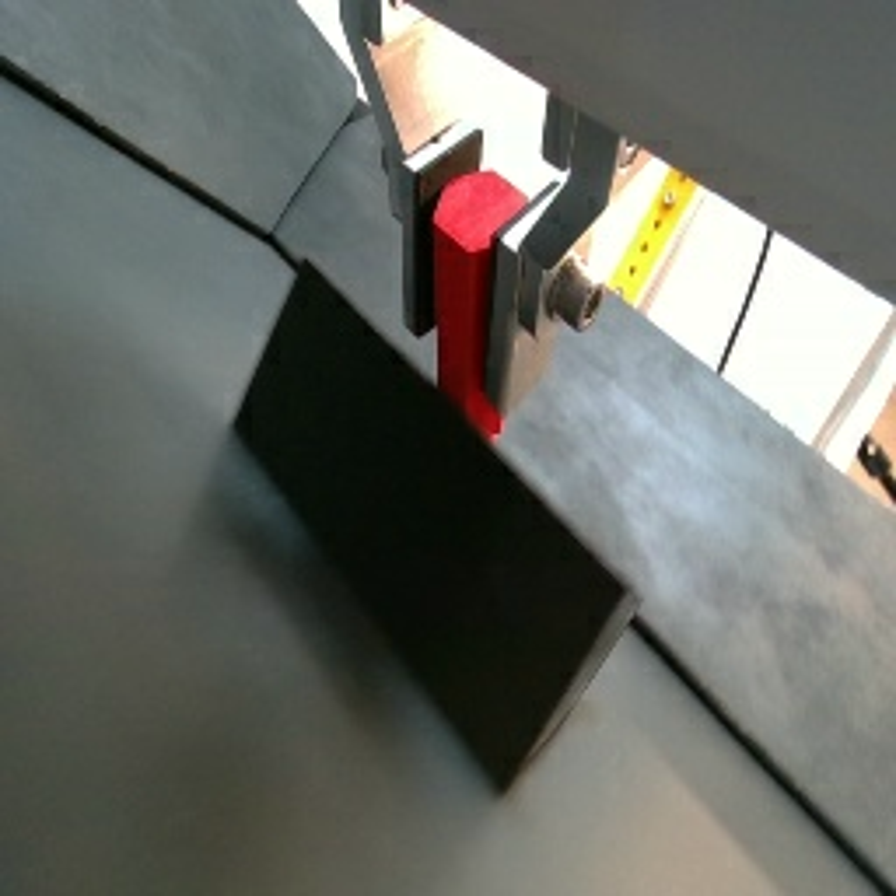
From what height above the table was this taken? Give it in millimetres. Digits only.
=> 66
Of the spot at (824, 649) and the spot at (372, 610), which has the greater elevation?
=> spot at (824, 649)
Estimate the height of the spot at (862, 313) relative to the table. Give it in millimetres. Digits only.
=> 245
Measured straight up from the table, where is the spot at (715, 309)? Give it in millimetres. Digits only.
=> 196
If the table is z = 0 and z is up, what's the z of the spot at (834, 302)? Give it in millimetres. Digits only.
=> 245
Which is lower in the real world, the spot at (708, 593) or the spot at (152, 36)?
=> spot at (708, 593)
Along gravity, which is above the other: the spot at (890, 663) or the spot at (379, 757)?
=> spot at (890, 663)
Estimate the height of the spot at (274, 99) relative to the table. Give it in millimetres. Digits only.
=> 85
